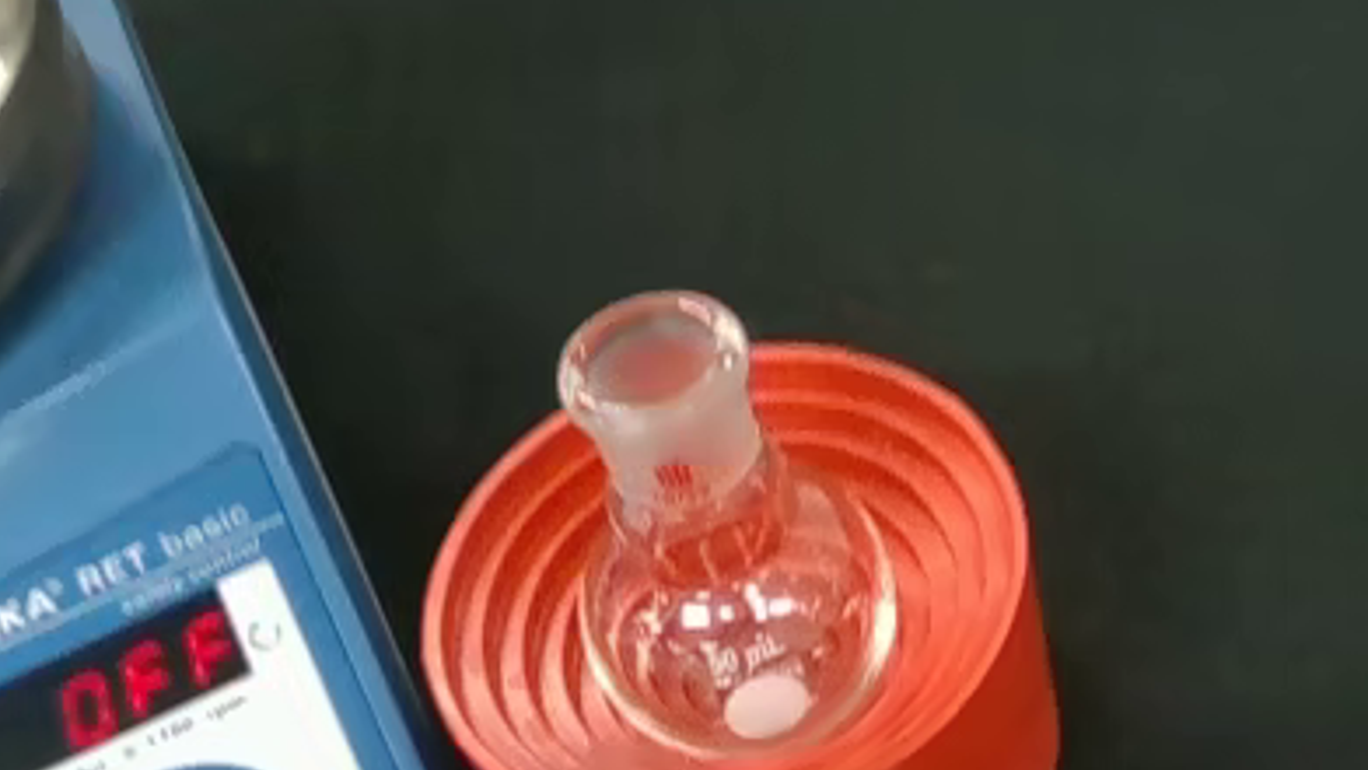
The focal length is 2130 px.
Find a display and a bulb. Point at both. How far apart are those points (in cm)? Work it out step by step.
Display: at (106, 691), depth ≈ 33.0 cm
Bulb: at (736, 603), depth ≈ 31.9 cm
Gap across the image ≈ 9.8 cm
Depth gap = 33.0 - 31.9 = 1.1 cm
Distance = √(gap across the image² + depth gap²) = √(9.8² + 1.1²) = 9.9 cm
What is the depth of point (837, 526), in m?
0.328
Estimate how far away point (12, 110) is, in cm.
36.1
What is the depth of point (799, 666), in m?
0.324
